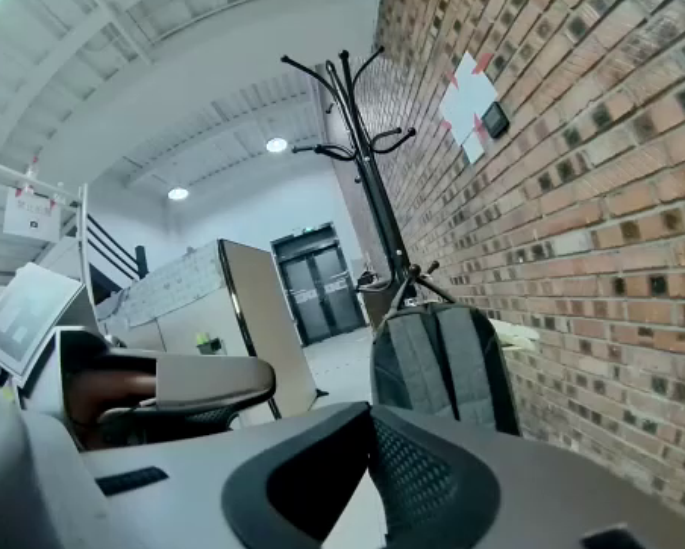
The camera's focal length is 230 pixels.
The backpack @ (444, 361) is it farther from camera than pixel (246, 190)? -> No.
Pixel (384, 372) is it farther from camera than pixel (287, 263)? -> No.
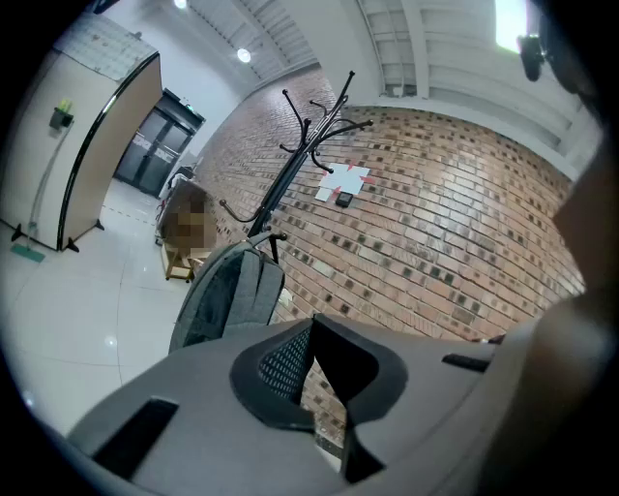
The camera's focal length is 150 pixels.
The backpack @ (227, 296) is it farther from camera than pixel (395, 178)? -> No.
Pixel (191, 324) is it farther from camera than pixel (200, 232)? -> No.
